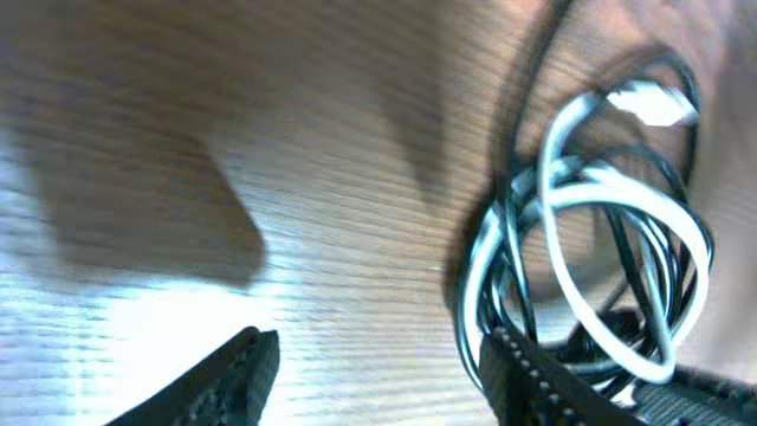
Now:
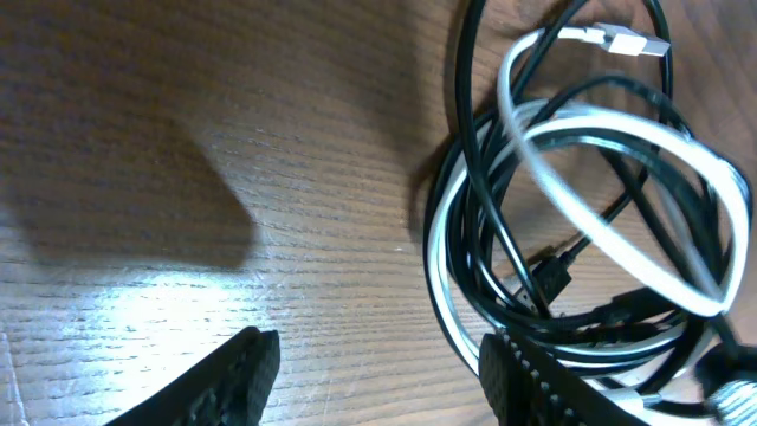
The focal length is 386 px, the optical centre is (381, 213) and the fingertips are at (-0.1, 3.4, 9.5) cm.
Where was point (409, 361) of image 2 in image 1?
[433, 378]
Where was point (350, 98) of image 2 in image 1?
[388, 135]
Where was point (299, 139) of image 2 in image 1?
[332, 166]
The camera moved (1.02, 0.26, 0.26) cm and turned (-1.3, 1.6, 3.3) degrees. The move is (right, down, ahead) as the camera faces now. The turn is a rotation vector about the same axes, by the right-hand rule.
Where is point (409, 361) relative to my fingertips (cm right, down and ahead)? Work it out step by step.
Same point in image 1: (433, 378)
Lens distortion: small
Corrected for the turn = (433, 378) rotated by (1.3, -1.6, -3.3) degrees = (431, 364)
Parallax in x = 431 - 409 = 22 px
Pixels from centre = 431 - 381 = 50 px
Depth = (focal length * move right - pixels from centre * move ahead) / parallax = (386 * 1.02 - 50 * 0.26) / 22 = (393.72 - 13) / 22 = 380.72 / 22 = 17.3 cm
Right of the camera = (x - centre x) * depth / focal length = (409 - 381) * 17.3 / 386 = 1.3 cm
Down from the camera = (y - centre y) * depth / focal length = (361 - 213) * 17.3 / 386 = 6.6 cm
From the fingertips = (right, down, depth) - fingertips = (1.3, 6.6, 17.3) - (-0.1, 3.4, 9.5) = (1.4, 3.2, 7.8) cm
Would the fingertips close on that exact spot? no
